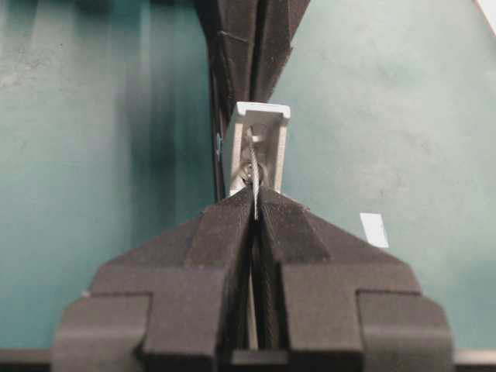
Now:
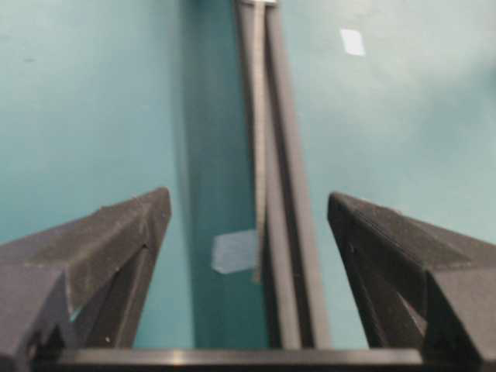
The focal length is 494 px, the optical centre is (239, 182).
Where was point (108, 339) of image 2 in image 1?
on the gripper
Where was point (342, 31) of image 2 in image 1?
[358, 214]
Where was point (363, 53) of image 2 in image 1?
[386, 245]
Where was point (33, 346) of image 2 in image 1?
on the gripper
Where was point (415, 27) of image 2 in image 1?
[450, 201]
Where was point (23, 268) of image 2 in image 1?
on the gripper
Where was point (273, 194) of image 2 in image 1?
out of view
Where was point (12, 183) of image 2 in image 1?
out of view
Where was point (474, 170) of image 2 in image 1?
out of view
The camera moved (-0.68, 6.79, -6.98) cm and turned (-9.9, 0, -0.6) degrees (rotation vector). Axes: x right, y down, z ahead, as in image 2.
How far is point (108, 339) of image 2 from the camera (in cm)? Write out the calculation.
Match in image 1: it moves with the camera, so can't triangulate
Depth by eye ≈ 12.8 cm
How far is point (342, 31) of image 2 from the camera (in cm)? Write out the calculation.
Match in image 1: (358, 214)
Lens distortion: small
Corrected for the turn = (358, 214) rotated by (9.9, 0, 0.6) degrees = (359, 130)
Parallax in y = 130 − 31 = 99 px
Pixels from centre = 130 − 182 = -52 px
Depth = (focal length × move down − pixels from centre × move ahead) / parallax = (494 × 6.79 − (-52) × (-6.98)) / 99 = (3354.26 − 362.96) / 99 = 2991.3 / 99 = 30.2 cm
